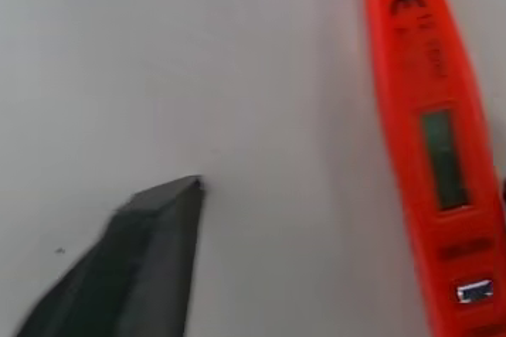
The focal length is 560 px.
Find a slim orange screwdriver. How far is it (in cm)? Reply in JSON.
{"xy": [440, 118], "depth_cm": 8.8}
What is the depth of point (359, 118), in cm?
9.9
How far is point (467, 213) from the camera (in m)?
0.091
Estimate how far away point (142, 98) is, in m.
0.096
